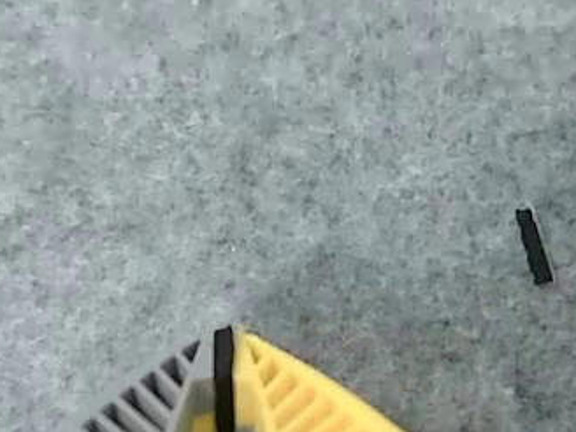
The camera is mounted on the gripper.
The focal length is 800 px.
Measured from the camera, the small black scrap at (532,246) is 13.2 cm away.
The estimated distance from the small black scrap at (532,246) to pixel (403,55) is 3.8 cm.
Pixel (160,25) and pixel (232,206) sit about 3.4 cm from each other.
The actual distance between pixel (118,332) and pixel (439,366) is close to 5.4 cm.
